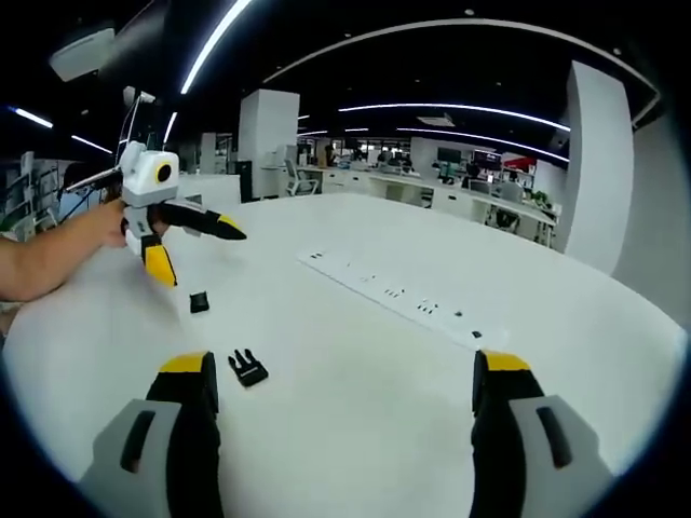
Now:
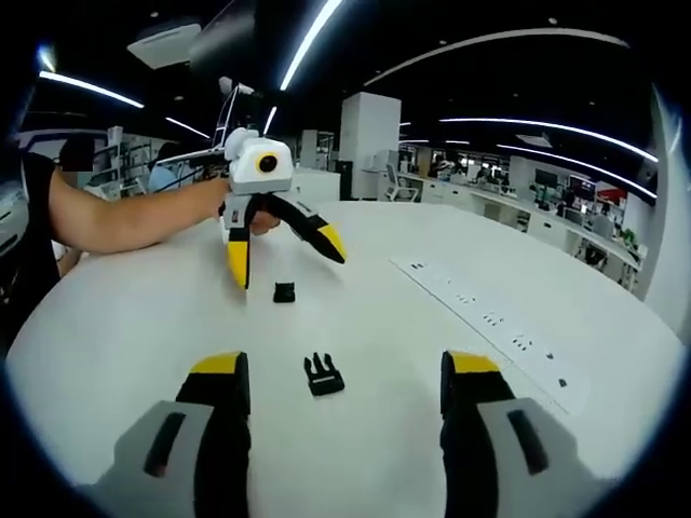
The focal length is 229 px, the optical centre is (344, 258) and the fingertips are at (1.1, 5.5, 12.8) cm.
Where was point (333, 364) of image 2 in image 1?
[254, 356]
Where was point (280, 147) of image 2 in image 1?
[171, 155]
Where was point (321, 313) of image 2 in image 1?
[235, 315]
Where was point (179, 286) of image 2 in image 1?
[102, 314]
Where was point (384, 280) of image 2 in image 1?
[288, 273]
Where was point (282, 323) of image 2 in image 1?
[202, 329]
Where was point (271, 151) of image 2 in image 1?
[166, 160]
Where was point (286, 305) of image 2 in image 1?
[202, 314]
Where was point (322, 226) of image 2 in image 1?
[218, 217]
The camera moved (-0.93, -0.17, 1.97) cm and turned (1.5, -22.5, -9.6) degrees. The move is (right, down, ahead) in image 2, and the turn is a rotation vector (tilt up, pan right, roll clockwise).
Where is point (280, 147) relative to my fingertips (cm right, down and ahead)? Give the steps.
Same point in image 1: (171, 155)
Lens distortion: too large to triangulate
Depth by eye ~ 20.8 cm
Right of the camera ~ -6.6 cm
Down from the camera ~ -11.4 cm
Offset = (right, down, depth) - fingertips = (-6.6, -11.4, 20.8) - (1.1, 5.5, 12.8) = (-7.7, -16.9, 8.0) cm
Between the fingers? no
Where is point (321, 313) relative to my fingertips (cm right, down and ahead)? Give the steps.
Same point in image 1: (235, 315)
Lens distortion: small
With the camera's turn undone = (235, 315) rotated by (-1.5, 22.5, 9.6) degrees = (324, 305)
Parallax in y = 305 - 313 = -8 px, too small to triangulate
Depth by eye ~ 19.7 cm
Right of the camera ~ -2.1 cm
Down from the camera ~ 4.9 cm
Offset = (right, down, depth) - fingertips = (-2.1, 4.9, 19.7) - (1.1, 5.5, 12.8) = (-3.2, -0.6, 6.9) cm
Between the fingers? no
